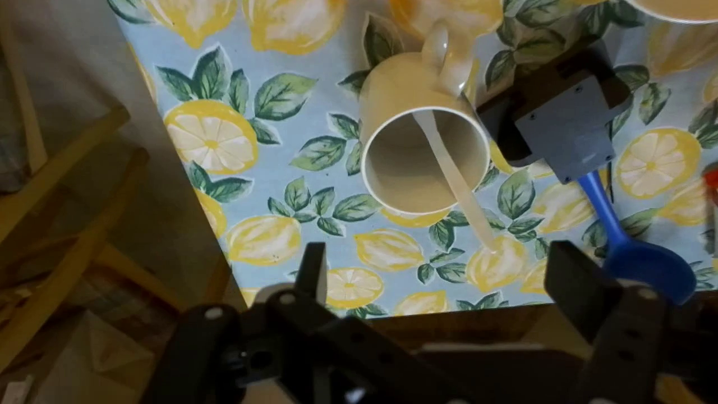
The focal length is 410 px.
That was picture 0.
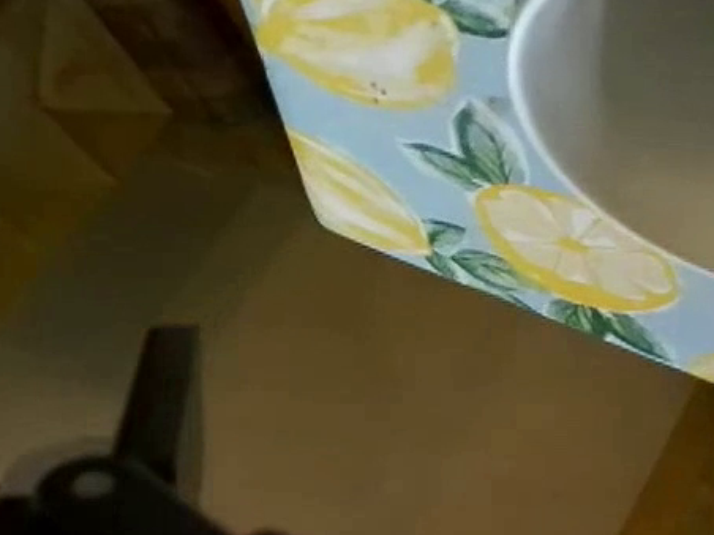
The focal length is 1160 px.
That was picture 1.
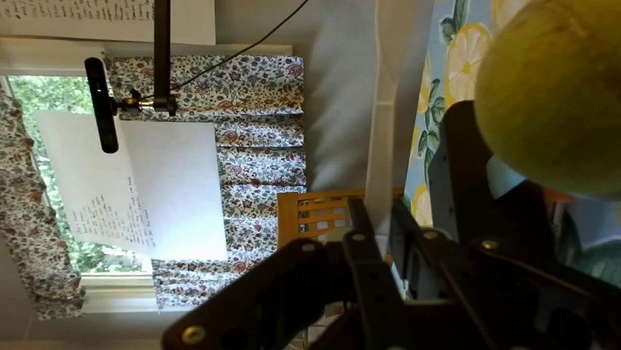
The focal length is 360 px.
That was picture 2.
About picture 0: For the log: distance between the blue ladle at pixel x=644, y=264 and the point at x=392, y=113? around 34.9 cm
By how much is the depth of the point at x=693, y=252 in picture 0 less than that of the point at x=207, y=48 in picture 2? 78.1 cm
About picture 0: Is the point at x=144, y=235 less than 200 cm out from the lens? yes
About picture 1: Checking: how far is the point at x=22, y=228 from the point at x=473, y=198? around 79.5 cm
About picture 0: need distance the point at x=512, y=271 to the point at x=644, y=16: around 27.3 cm
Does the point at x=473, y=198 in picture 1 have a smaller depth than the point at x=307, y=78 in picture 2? yes
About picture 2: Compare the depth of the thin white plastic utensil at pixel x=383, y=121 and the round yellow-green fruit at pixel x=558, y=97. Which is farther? the thin white plastic utensil
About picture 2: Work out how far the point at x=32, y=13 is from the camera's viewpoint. around 115.6 cm
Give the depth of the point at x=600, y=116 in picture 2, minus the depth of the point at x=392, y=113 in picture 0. -15.4 cm
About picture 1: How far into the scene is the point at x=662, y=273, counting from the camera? around 42.3 cm
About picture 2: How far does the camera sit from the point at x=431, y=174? around 22.6 cm
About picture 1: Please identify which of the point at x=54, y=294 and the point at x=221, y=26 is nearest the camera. the point at x=221, y=26
